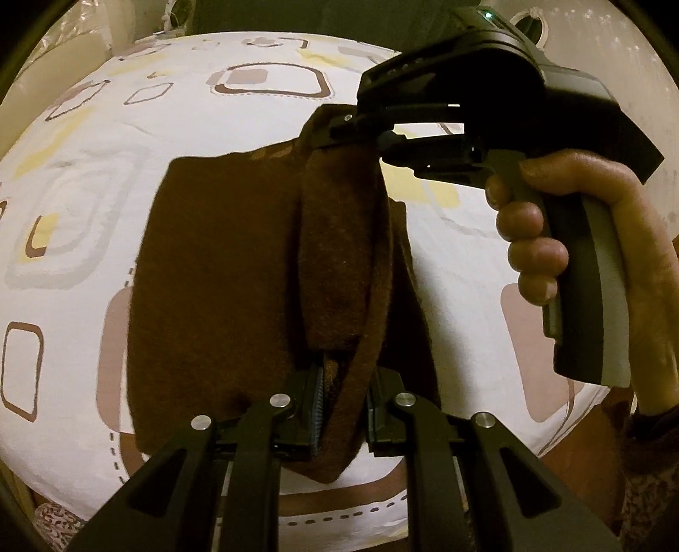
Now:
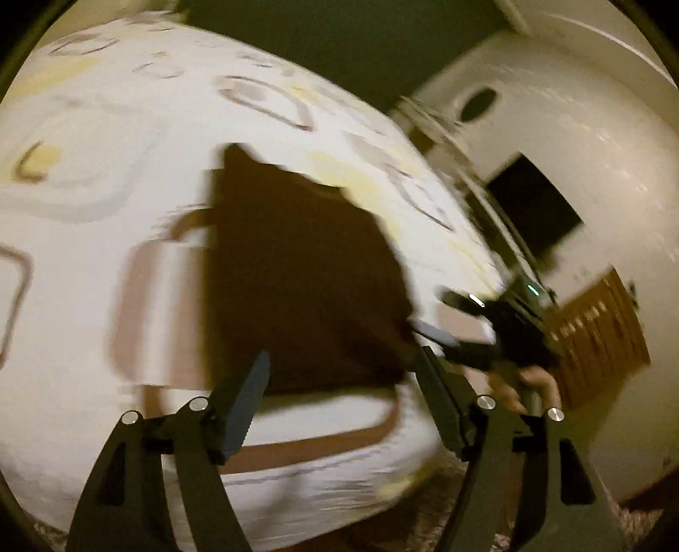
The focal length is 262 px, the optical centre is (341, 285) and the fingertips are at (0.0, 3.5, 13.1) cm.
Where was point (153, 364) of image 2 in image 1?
[124, 413]
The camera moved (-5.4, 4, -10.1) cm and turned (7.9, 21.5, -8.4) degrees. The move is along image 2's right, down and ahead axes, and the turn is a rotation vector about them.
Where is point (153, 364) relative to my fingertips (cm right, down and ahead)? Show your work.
Match in image 1: (124, 413)
Lens distortion: too large to triangulate
Depth ≈ 12.9 cm
Right of the camera ≈ -12.0 cm
Down from the camera ≈ 5.0 cm
Offset = (right, down, depth) - fingertips = (-12.0, 5.0, 12.9) - (0.0, 3.5, 13.1) = (-12.0, 1.5, -0.2) cm
Would the fingertips close on that exact spot? no
